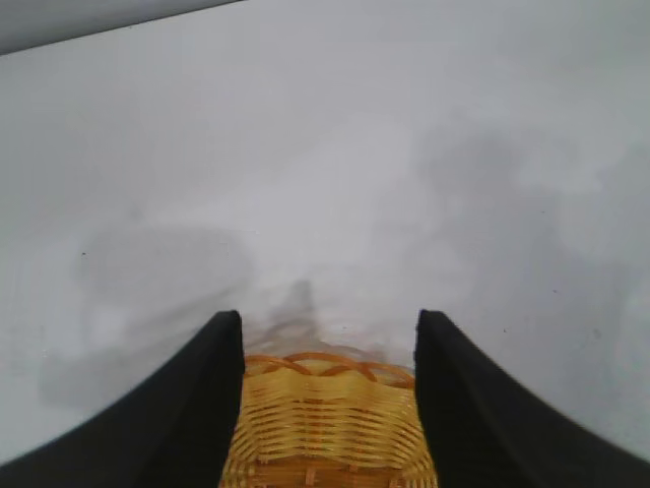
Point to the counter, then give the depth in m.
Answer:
(325, 151), 0.283 metres
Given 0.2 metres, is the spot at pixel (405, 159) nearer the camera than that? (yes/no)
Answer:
no
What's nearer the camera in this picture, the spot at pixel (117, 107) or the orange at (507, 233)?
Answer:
not found
